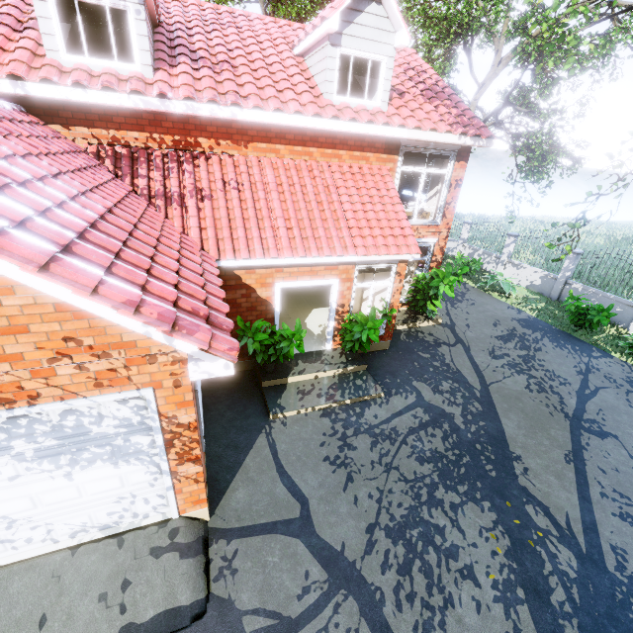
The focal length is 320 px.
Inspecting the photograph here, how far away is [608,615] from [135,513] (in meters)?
7.00

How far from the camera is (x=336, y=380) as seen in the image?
8.55 m

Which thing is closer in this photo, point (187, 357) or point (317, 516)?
point (187, 357)

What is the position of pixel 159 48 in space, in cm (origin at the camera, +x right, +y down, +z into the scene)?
(-377, -643, 761)

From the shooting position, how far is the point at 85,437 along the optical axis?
3.92 metres

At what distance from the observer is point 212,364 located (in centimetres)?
360

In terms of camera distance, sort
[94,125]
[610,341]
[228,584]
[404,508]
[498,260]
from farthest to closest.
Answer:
[498,260] → [610,341] → [94,125] → [404,508] → [228,584]

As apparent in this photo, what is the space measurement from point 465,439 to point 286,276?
5.70 meters

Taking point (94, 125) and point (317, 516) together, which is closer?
point (317, 516)

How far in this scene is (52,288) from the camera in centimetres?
273

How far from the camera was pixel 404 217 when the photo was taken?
9055mm

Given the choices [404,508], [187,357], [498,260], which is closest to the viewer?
[187,357]

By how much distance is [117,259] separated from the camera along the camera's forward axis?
3820 millimetres

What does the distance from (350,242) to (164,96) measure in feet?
17.7

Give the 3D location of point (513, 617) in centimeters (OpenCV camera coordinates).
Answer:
(274, 419, 440)

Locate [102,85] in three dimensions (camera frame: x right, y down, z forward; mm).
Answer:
(-4271, -4606, 6312)

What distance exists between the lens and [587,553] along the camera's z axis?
5219 millimetres

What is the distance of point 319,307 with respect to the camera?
1215cm

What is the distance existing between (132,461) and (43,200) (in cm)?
342

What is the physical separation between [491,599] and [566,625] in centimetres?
96

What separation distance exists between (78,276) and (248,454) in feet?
15.9

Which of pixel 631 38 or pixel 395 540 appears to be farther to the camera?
pixel 631 38

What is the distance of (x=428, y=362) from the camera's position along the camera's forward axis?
992cm
